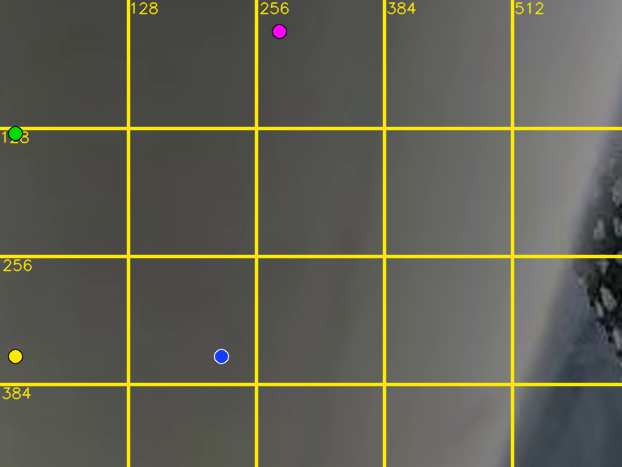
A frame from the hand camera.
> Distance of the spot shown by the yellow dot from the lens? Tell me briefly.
Looks like 2.1 inches.
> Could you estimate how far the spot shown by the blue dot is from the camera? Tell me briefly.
Depth: 2.1 inches.
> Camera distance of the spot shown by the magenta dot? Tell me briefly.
Approximately 1.8 inches.
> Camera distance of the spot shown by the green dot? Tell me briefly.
1.8 inches.
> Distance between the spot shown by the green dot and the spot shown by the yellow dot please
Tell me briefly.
Roughly 0.5 inches in a straight line.
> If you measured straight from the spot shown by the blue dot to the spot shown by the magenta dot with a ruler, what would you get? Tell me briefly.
Roughly 0.7 inches in a straight line.
